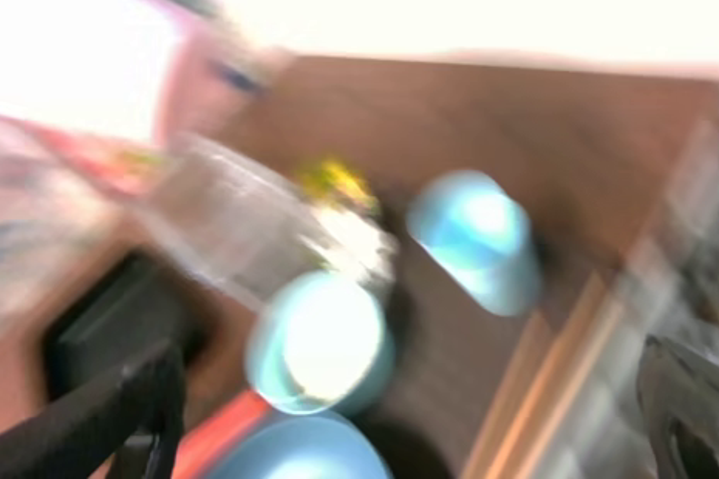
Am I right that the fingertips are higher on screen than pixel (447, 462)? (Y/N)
Y
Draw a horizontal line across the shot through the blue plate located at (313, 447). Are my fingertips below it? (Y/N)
N
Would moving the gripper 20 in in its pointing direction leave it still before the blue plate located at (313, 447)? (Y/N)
N
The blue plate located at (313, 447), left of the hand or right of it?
left
